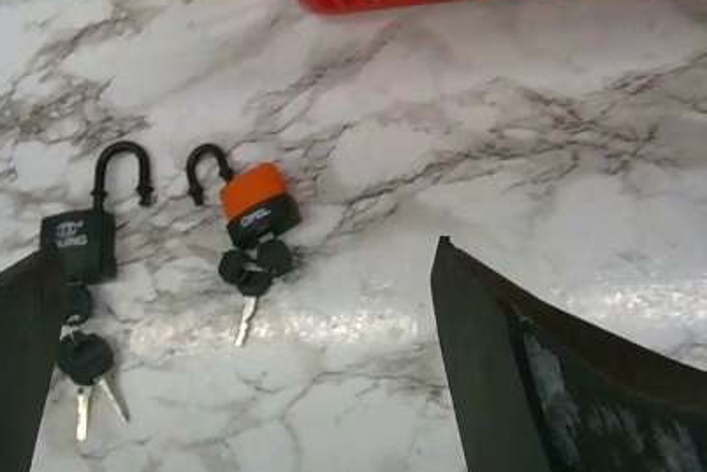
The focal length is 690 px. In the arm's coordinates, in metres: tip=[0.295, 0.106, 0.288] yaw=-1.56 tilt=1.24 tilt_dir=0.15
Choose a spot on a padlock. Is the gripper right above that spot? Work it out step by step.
Padlock: at (261, 208)
Going straight down, the gripper lands at: (446, 362)
Error right in the picture ≈ -0.101 m
Error up in the picture ≈ 0.095 m
Picture right, in the arm's axes = (cos(yaw), sin(yaw)) = (cos(-1.56), sin(-1.56)) = (0.011, -1.000)
Picture up, in the arm's axes = (-sin(yaw), cos(yaw)) = (1.000, 0.011)
Move = error right · picture right + error up · picture up = -0.101 · (0.011, -1.000) + 0.095 · (1.000, 0.011) = (0.094, 0.102) m
Target = tip + move = (0.295, 0.106) + (0.094, 0.102) = (0.389, 0.208) m
Distance to move = √(0.094² + 0.102²) = 0.139 m
Lined up (within 0.02 m)? 0.139 ≥ 0.02, so no
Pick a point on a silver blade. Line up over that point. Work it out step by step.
Silver blade: at (248, 302)
Going straight down, the gripper lands at: (446, 362)
Error right in the picture ≈ -0.120 m
Error up in the picture ≈ 0.042 m
Picture right, in the arm's axes = (cos(yaw), sin(yaw)) = (cos(-1.56), sin(-1.56)) = (0.011, -1.000)
Picture up, in the arm's axes = (-sin(yaw), cos(yaw)) = (1.000, 0.011)
Move = error right · picture right + error up · picture up = -0.120 · (0.011, -1.000) + 0.042 · (1.000, 0.011) = (0.041, 0.120) m
Target = tip + move = (0.295, 0.106) + (0.041, 0.120) = (0.336, 0.226) m
Distance to move = √(0.041² + 0.120²) = 0.127 m
Already lined up (within 0.02 m)? 0.127 ≥ 0.02, so no
